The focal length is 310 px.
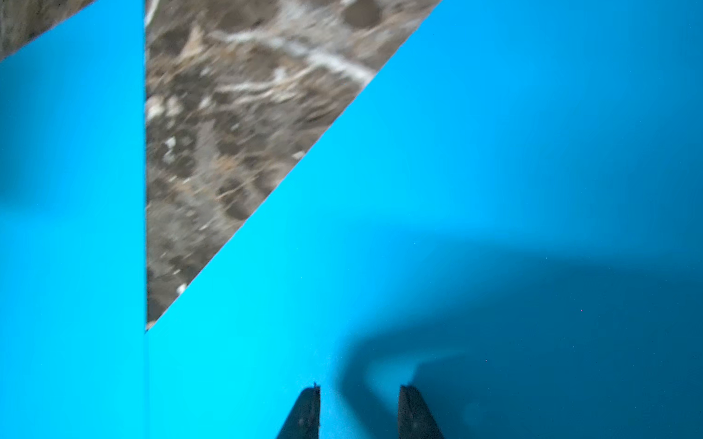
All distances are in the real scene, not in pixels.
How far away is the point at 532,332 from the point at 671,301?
33mm

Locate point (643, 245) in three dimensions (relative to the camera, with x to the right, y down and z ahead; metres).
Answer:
(0.076, 0.006, 0.079)

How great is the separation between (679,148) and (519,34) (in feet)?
0.167

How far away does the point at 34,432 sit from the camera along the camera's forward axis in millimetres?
162

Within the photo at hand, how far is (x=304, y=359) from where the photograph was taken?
0.111 meters

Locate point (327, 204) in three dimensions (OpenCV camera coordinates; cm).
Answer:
(-0.9, -0.5, 11.3)

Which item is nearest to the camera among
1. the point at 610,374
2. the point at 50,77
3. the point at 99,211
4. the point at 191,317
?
the point at 610,374

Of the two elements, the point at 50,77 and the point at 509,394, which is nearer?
the point at 509,394

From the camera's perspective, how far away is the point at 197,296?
132 mm

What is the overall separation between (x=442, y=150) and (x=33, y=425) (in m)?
0.237

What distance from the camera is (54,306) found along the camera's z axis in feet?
0.542

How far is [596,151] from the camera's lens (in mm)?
85

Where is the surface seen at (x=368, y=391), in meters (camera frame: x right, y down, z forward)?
(0.006, 0.052, 0.101)

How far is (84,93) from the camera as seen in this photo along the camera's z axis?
17.4cm

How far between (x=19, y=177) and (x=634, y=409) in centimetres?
29.9

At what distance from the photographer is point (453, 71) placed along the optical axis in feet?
0.331

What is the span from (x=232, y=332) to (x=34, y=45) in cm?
22.1

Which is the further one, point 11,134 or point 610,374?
point 11,134

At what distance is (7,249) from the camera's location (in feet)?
0.610

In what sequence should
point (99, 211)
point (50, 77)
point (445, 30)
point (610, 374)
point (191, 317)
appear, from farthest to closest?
point (50, 77)
point (99, 211)
point (191, 317)
point (445, 30)
point (610, 374)

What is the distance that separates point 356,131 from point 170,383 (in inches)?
4.90

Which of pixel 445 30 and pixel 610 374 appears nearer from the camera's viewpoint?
pixel 610 374

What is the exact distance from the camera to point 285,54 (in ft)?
0.418
